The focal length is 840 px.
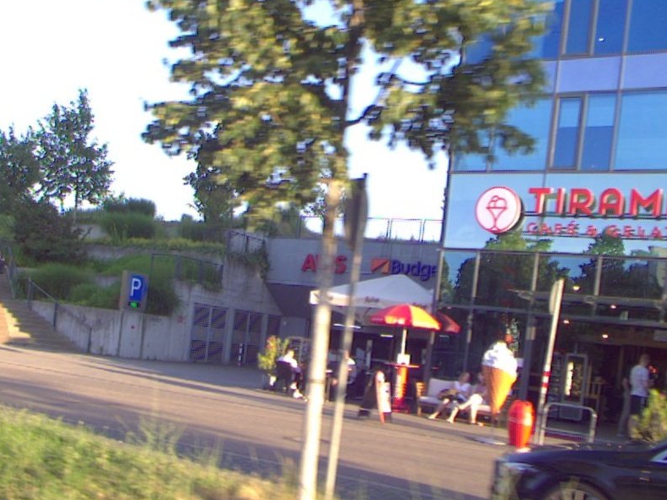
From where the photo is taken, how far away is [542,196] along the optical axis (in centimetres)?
1886

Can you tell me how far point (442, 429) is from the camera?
1679 centimetres

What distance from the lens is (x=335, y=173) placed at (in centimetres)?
606

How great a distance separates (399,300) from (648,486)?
14.3 meters

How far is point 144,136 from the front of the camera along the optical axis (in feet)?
21.7

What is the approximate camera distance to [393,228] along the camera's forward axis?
113 ft

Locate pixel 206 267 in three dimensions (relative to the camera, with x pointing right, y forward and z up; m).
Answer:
(-5.31, 34.59, -0.73)

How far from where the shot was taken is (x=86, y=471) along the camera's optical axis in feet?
22.1

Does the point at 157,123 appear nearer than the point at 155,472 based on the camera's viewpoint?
Yes

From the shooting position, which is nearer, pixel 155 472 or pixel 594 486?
pixel 594 486

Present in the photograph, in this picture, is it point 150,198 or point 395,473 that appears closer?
point 395,473

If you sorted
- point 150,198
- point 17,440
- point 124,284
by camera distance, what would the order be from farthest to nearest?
point 150,198, point 124,284, point 17,440

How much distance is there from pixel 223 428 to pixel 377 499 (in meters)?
5.32

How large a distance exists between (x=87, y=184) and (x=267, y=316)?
37.1ft

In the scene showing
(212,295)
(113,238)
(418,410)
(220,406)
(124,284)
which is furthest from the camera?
(113,238)

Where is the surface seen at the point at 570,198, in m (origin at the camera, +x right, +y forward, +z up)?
(5.08, 18.60, 1.03)

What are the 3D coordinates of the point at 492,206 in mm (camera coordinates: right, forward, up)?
(3542, 19308, 912)

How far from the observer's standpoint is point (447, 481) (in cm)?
1066

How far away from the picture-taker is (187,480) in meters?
7.18

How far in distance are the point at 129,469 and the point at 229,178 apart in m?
2.97

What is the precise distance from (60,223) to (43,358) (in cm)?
1344

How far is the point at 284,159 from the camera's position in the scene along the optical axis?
6158 millimetres

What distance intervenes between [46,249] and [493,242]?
22177 mm
